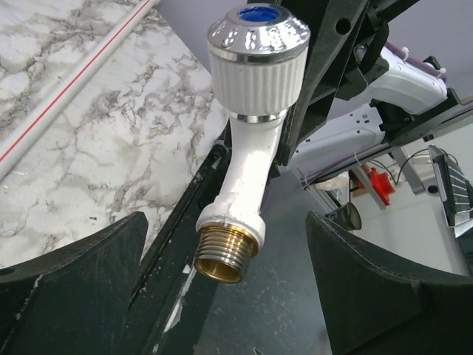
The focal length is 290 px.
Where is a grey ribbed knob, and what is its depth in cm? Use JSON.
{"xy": [259, 44], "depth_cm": 9.6}
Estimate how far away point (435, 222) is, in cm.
248.3
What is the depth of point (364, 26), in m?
0.251
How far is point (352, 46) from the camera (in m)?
0.174
